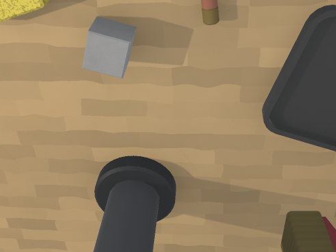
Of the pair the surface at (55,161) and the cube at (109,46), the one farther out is the surface at (55,161).
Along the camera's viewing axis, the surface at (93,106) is 416 mm out.
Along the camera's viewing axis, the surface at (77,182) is 478 mm out.
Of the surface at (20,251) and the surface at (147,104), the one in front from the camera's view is the surface at (147,104).
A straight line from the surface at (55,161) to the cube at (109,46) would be 178 mm long.
